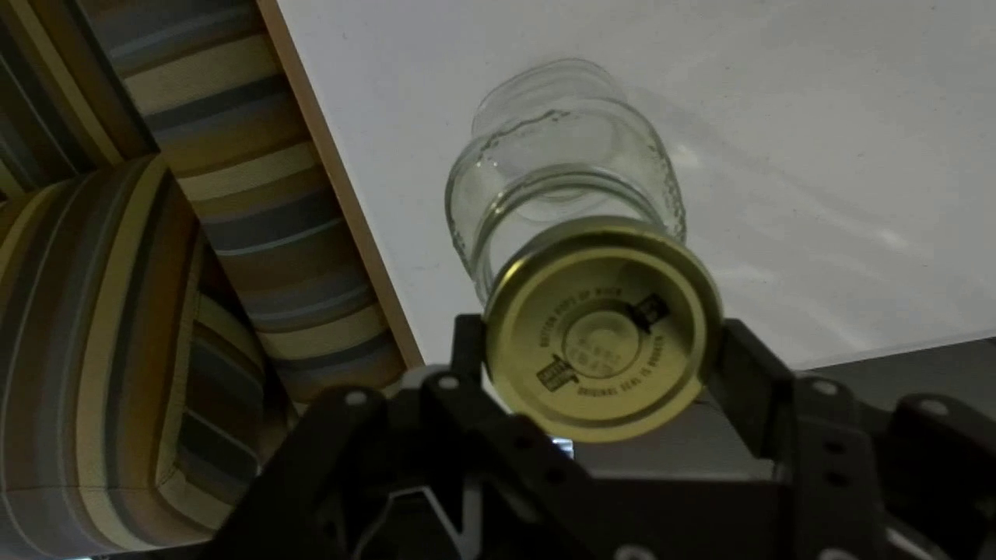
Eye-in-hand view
If you crop this photo from the bottom edge upward, is the gold lid the last of the two to be cut away, compared with the jar?
Answer:
no
With y growing downward, would a filter keeping objects whose y is smaller than the y of the jar keep the gold lid?
Answer:
no
